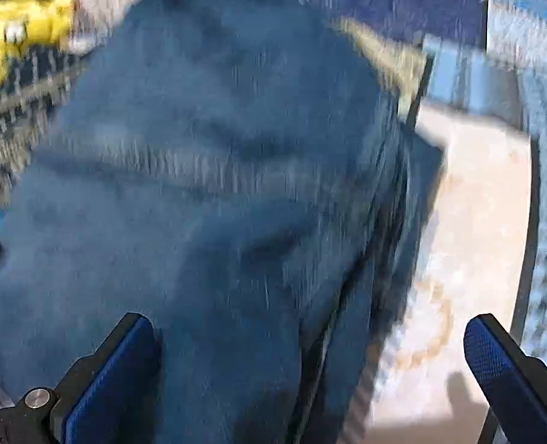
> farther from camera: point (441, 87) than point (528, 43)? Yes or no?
no
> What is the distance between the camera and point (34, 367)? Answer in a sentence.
Relative to the camera, point (34, 367) sits at a depth of 12.1cm.
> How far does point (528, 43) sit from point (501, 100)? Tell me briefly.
Straight-line distance, point (501, 100) to point (528, 43): 16.4cm.
